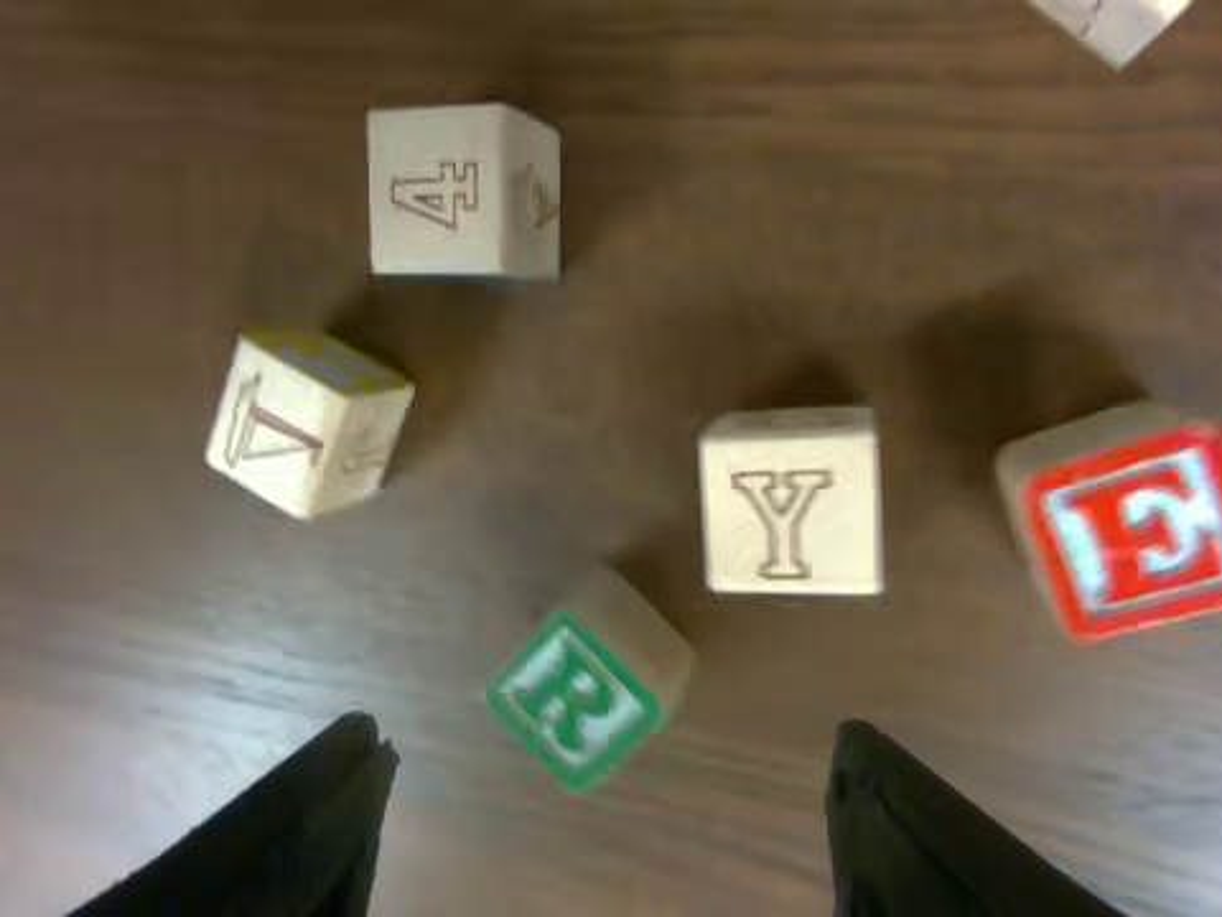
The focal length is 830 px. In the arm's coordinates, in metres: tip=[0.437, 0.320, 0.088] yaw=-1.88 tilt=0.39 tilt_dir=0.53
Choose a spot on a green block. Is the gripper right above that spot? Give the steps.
Green block: pixel (566, 696)
Spot straight below the gripper: (701, 591)
Offset right in the image ≈ -0.027 m
Offset up in the image ≈ -0.025 m
Image right, in the arm's axes = (cos(yaw), sin(yaw)) = (cos(-1.88), sin(-1.88)) = (-0.304, -0.953)
Image up, in the arm's axes = (-sin(yaw), cos(yaw)) = (0.953, -0.304)
Move = offset right · image right + offset up · image up = -0.027 · (-0.304, -0.953) + (-0.025) · (0.953, -0.304) = (-0.016, 0.033) m
New position = tip + move = (0.437, 0.320) + (-0.016, 0.033) = (0.421, 0.353) m
Length of the move = √((-0.016)² + 0.033²) = 0.037 m
Lined up (within 0.02 m)? 0.037 ≥ 0.02, so no
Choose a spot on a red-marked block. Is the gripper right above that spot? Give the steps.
Red-marked block: pixel (1126, 500)
Spot straight below the gripper: (701, 591)
Offset right in the image ≈ 0.068 m
Offset up in the image ≈ 0.022 m
Image right, in the arm's axes = (cos(yaw), sin(yaw)) = (cos(-1.88), sin(-1.88)) = (-0.304, -0.953)
Image up, in the arm's axes = (-sin(yaw), cos(yaw)) = (0.953, -0.304)
Move = offset right · image right + offset up · image up = 0.068 · (-0.304, -0.953) + 0.022 · (0.953, -0.304) = (0.000, -0.071) m
New position = tip + move = (0.437, 0.320) + (0.000, -0.071) = (0.437, 0.249) m
Length of the move = √(0.000² + (-0.071)²) = 0.071 m
Lined up (within 0.02 m)? 0.071 ≥ 0.02, so no
